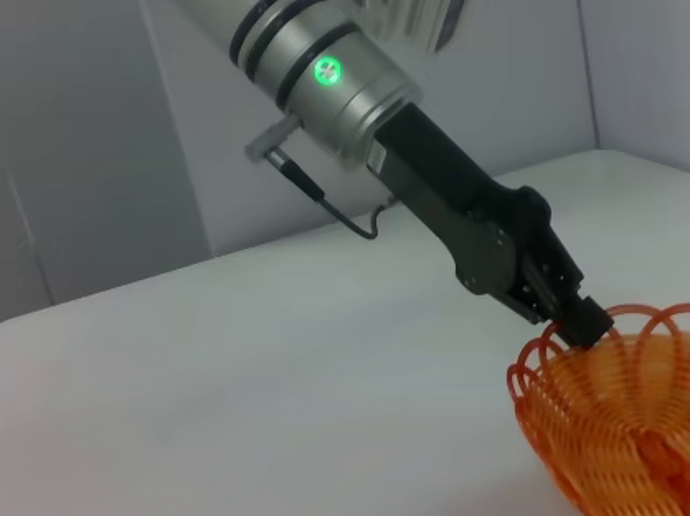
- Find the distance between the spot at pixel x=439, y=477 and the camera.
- 0.489 m
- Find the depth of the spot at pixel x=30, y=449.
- 0.616 m
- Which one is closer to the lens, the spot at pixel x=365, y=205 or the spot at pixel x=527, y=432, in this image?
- the spot at pixel x=527, y=432
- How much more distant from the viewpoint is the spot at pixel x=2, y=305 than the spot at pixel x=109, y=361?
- 0.564 m
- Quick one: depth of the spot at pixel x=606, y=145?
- 0.970 m
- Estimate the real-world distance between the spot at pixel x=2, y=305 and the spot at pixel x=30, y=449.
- 0.711 m
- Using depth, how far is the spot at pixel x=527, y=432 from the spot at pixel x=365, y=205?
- 0.513 m
